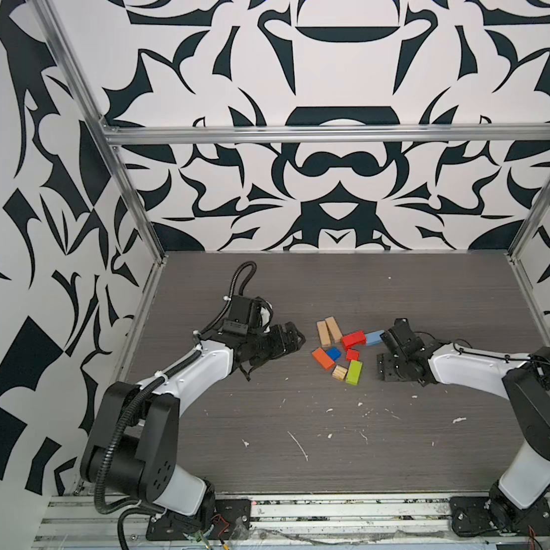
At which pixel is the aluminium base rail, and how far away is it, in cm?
(279, 518), 76.3 cm
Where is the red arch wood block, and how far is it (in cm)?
(354, 339), 99.9 cm
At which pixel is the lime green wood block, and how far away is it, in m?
(354, 368), 0.956 m
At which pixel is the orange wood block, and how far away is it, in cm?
(318, 353), 99.5 cm
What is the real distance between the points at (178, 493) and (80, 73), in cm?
90.3
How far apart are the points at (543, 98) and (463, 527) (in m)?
0.97
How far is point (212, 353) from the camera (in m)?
0.61
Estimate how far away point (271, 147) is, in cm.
100.1
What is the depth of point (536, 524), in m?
0.74
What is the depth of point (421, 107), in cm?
92.4
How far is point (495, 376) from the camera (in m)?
0.55
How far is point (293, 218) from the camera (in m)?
1.18
